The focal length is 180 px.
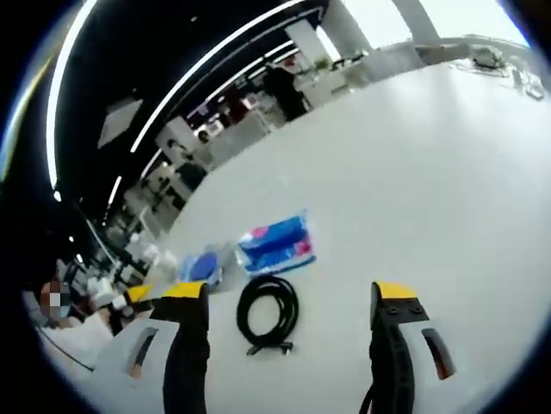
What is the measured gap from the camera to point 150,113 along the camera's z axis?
120.78 inches

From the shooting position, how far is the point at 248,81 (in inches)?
109.76

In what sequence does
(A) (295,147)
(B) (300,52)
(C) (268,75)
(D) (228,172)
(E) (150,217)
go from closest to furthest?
(A) (295,147) → (D) (228,172) → (E) (150,217) → (C) (268,75) → (B) (300,52)

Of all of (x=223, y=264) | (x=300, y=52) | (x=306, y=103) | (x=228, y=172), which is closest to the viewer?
(x=223, y=264)

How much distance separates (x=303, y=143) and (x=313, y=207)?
34.2cm

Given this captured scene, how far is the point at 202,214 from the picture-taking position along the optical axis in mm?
695

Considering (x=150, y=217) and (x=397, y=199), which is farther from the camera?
(x=150, y=217)

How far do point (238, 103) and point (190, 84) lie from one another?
7.079ft

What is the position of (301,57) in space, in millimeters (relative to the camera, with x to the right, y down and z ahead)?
(496, -4184, 4053)

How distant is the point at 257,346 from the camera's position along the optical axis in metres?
0.19

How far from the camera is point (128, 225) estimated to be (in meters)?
3.49

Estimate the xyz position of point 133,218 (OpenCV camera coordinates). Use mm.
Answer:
(-4067, 456, 3611)

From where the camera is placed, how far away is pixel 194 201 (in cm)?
94.3

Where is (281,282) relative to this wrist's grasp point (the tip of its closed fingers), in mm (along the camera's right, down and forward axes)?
(-15, 65, 124)

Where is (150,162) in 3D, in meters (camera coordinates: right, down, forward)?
(-3.519, -1.022, 3.737)

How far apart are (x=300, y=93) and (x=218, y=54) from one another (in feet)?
10.11

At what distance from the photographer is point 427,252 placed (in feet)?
0.54

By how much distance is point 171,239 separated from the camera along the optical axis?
0.74 m

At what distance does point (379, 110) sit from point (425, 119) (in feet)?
0.64

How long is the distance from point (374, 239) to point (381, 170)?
153mm

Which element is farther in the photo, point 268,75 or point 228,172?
point 268,75

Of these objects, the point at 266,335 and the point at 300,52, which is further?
the point at 300,52

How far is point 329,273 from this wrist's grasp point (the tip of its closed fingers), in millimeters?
123

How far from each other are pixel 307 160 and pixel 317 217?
22.9 centimetres

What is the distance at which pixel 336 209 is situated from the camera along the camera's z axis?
1.027ft

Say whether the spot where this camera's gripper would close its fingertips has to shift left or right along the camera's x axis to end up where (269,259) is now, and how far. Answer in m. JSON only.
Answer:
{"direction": "left", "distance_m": 0.038}

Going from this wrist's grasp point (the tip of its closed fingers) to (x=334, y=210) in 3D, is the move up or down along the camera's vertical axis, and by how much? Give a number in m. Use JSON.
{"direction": "up", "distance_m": 0.041}
